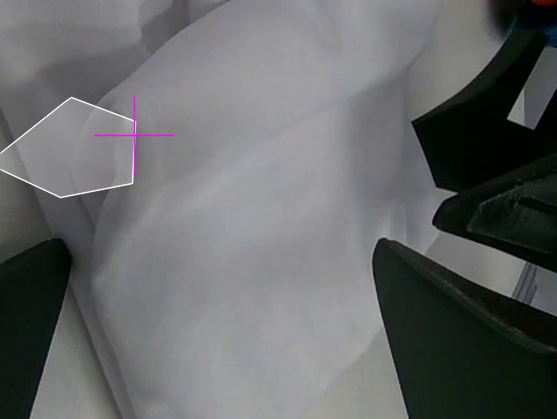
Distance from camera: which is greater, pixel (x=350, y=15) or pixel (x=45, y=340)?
pixel (x=350, y=15)
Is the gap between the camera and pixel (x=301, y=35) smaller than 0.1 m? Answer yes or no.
no
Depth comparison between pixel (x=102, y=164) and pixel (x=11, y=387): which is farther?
pixel (x=102, y=164)
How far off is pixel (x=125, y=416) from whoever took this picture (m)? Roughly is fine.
approximately 0.16 m
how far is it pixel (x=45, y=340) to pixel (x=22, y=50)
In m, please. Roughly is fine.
approximately 0.07 m
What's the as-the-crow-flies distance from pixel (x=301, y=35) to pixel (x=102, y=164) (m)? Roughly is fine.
approximately 0.08 m
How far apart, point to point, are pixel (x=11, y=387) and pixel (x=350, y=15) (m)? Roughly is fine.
approximately 0.17 m
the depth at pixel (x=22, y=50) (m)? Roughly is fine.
approximately 0.13 m
